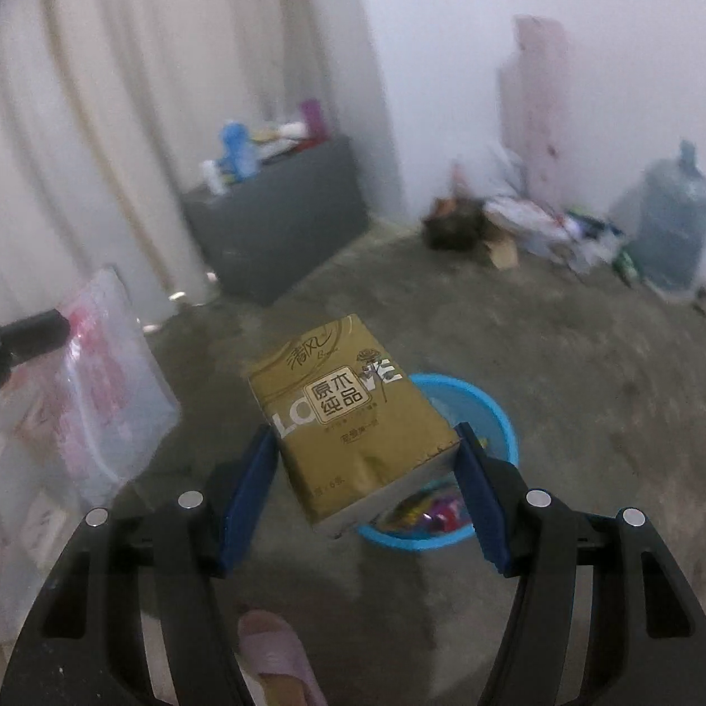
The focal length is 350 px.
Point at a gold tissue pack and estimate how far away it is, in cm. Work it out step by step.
Position in the image: (353, 416)
Endpoints: (283, 459), (411, 380)
Span in the image = sqrt((411 - 283)^2 + (459 - 380)^2) = 150 px
Real span: about 4.8 cm
Depth = focal length * real span / span in the image = 350 * 4.8 / 150 = 11.2 cm
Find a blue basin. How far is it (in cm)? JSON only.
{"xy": [492, 421], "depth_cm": 43.1}
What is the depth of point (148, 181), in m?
0.820
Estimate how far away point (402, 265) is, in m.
1.042
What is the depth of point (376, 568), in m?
0.479
